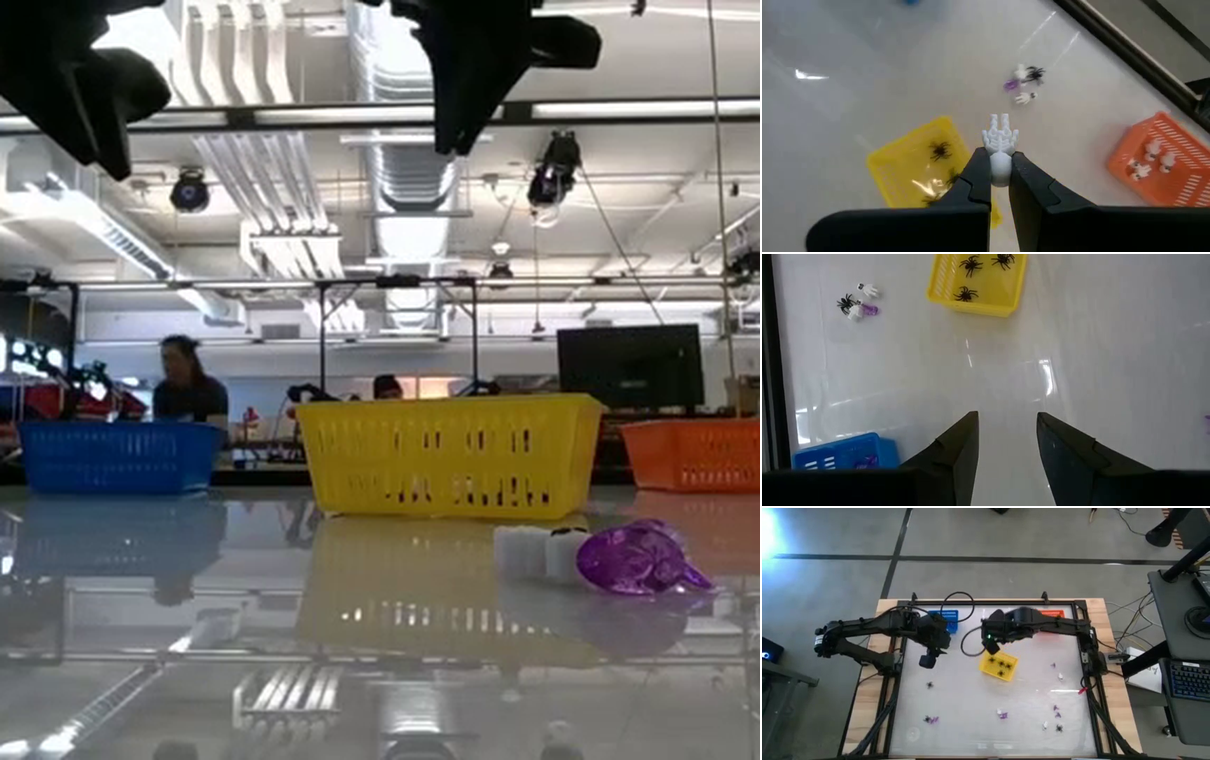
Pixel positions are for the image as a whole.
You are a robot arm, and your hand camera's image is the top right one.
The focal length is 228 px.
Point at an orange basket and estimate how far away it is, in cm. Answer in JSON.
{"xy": [1154, 164], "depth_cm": 36.4}
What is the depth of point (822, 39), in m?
0.328
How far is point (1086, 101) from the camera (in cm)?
36.6
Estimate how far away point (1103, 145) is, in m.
0.363
